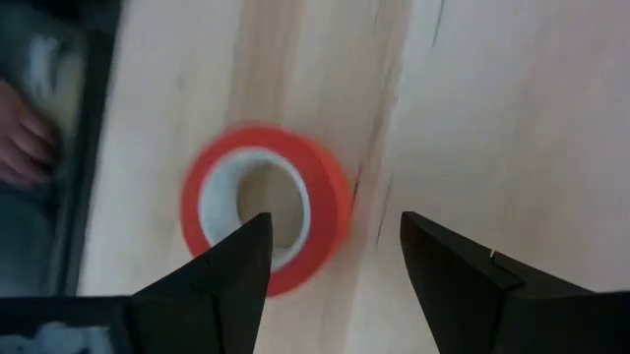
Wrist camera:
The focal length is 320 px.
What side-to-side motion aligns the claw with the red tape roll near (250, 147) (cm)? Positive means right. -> -3.4
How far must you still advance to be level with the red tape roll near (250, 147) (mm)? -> 22
